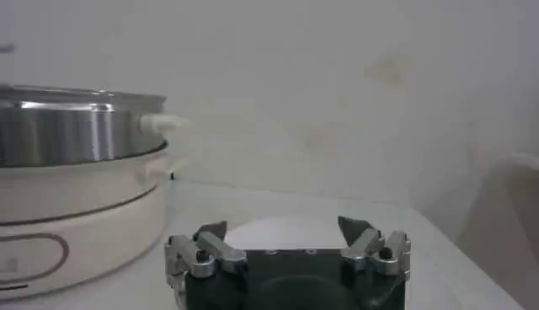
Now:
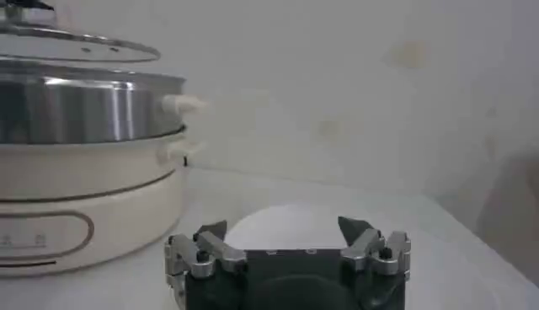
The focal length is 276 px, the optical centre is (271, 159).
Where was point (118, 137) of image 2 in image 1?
[97, 158]
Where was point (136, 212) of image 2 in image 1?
[114, 232]
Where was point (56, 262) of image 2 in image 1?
[27, 286]
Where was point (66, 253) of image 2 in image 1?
[40, 275]
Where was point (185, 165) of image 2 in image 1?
[172, 179]
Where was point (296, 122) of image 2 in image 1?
[281, 136]
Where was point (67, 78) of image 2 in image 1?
[44, 102]
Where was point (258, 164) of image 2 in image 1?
[244, 178]
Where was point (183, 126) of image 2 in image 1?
[164, 143]
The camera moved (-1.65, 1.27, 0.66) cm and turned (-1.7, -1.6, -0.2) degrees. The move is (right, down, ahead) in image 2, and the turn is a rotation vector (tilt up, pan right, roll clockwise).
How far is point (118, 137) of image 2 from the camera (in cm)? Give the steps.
Match in image 1: (97, 158)
Lens distortion: small
With the camera's turn undone = (97, 158) rotated by (1.7, 1.6, 0.2) degrees = (108, 149)
Disparity in y = 149 - 137 = 12 px
Pixels from centre = 149 - 159 = -10 px
Depth = (focal length * move down - pixels from centre * move ahead) / disparity = (276 * 1.27 - (-10) * 0.66) / 12 = (350.52 - (-6.6)) / 12 = 357.12 / 12 = 29.8 cm
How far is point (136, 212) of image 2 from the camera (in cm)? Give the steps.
Match in image 1: (114, 232)
Lens distortion: small
With the camera's turn undone = (114, 232) rotated by (1.7, 1.6, 0.2) degrees = (125, 222)
Disparity in x = 125 - 136 = -11 px
Pixels from centre = 125 - 271 = -146 px
Depth = (focal length * move right - pixels from centre * move ahead) / disparity = (276 * (-1.65) - (-146) * 0.66) / (-11) = (-455.4 - (-96.36)) / (-11) = -359.04 / (-11) = 32.6 cm
